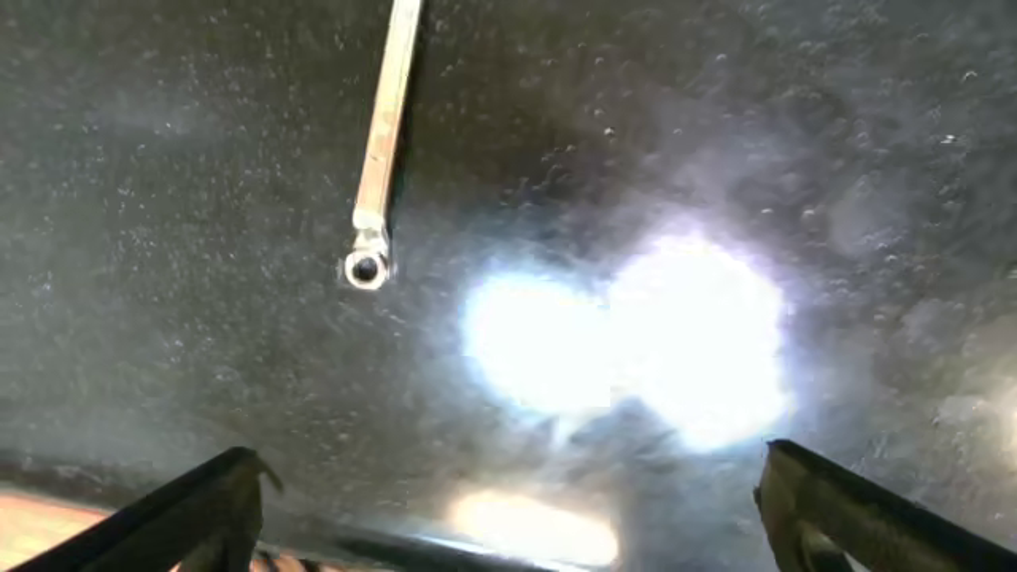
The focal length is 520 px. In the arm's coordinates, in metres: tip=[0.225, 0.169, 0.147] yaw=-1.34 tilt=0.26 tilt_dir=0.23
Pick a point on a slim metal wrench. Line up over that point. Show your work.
Slim metal wrench: pixel (369, 262)
Spot straight below the gripper: (519, 304)
Offset right in the picture ≈ -0.068 m
Offset up in the picture ≈ 0.018 m
Picture right, in the arm's axes = (cos(yaw), sin(yaw)) = (cos(-1.34), sin(-1.34)) = (0.229, -0.973)
Picture up, in the arm's axes = (-sin(yaw), cos(yaw)) = (0.973, 0.229)
Move = offset right · picture right + offset up · picture up = -0.068 · (0.229, -0.973) + 0.018 · (0.973, 0.229) = (0.002, 0.070) m
Goal = tip + move = (0.225, 0.169) + (0.002, 0.070) = (0.227, 0.239) m
Length of the move = √(0.002² + 0.070²) = 0.070 m
Lined up to begin with (within 0.02 m)? 0.070 ≥ 0.02, so no
